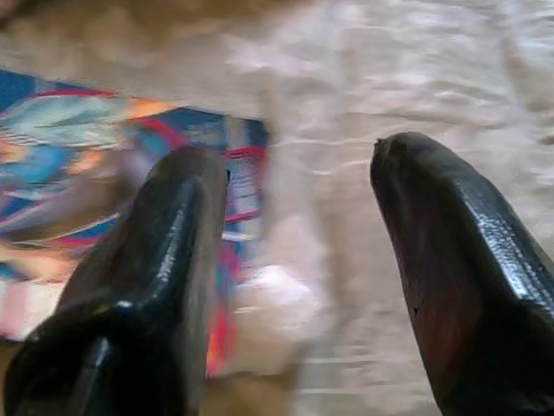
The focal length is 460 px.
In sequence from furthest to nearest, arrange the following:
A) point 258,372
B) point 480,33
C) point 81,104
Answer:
point 480,33
point 81,104
point 258,372

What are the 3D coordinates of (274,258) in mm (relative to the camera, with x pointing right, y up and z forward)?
(-1, -25, 229)

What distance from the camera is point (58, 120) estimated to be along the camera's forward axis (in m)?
0.241

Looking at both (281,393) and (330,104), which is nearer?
(281,393)

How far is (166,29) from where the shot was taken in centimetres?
28.9

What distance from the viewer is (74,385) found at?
0.063m

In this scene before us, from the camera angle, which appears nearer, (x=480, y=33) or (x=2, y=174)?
(x=2, y=174)

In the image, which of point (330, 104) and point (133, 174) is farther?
point (330, 104)

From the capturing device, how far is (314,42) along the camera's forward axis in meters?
0.302

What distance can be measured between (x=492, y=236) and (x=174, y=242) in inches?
1.74

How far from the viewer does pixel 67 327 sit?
6.4 cm

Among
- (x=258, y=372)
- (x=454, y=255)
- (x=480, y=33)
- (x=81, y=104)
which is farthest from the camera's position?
(x=480, y=33)

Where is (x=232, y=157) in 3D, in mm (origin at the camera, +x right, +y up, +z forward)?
(-23, 27, 240)

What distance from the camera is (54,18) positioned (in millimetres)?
281

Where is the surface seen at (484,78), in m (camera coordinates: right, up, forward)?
(0.144, 0.090, 0.309)

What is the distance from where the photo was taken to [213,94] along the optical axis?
271 millimetres

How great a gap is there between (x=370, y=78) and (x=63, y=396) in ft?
0.895

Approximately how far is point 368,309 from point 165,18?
0.218 m

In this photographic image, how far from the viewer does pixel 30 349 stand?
0.065 m

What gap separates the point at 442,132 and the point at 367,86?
5.6 centimetres

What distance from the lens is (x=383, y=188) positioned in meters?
0.101

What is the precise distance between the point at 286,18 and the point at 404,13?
3.57 inches

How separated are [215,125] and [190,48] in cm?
6.9
